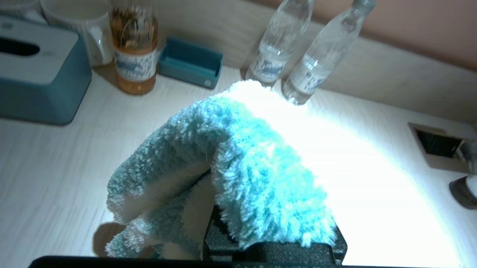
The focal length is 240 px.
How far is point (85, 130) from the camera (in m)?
0.365
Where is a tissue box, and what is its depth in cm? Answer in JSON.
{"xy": [189, 61], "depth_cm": 49.3}
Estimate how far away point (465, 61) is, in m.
0.559
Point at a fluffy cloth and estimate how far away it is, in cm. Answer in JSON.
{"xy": [168, 190], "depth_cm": 13.1}
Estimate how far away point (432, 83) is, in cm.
58.8
